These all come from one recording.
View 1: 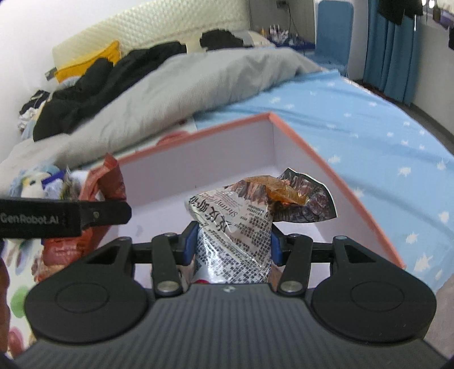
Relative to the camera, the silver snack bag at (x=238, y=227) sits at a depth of 124 mm.
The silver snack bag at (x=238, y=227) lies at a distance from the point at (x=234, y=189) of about 29 mm.
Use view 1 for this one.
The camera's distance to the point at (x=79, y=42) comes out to 1170 mm.
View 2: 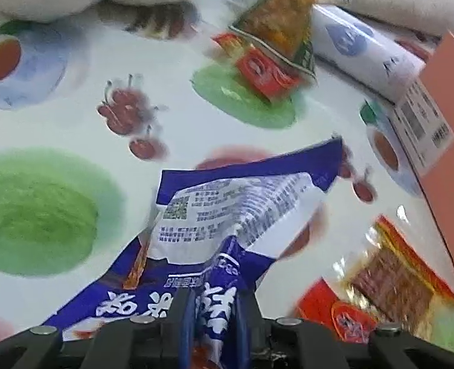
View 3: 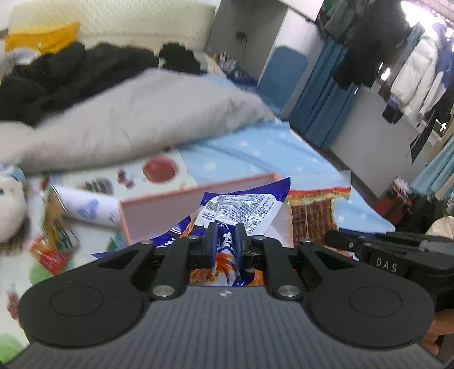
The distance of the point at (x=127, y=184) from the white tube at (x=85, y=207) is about 140 mm.
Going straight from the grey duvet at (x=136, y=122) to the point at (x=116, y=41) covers 1319 mm.
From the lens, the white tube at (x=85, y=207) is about 330 mm away.
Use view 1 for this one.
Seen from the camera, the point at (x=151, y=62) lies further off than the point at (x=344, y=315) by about 666 mm.
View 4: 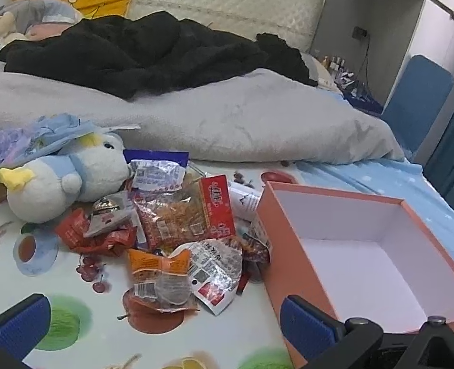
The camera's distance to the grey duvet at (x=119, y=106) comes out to 742 mm.
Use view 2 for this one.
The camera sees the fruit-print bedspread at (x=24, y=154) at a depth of 248 mm.
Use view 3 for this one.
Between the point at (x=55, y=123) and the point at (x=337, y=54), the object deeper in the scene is the point at (x=337, y=54).
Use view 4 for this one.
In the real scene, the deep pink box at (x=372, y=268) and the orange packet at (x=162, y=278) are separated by 431 mm, point to point.
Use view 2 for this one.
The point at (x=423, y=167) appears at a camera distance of 392 mm.
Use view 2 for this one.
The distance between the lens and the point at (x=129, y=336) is 93 mm.
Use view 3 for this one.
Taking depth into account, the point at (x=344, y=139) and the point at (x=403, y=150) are 706 mm apart.
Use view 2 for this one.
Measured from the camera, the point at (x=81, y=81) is 312 mm away.
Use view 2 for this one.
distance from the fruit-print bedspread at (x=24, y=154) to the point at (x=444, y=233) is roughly 327 mm
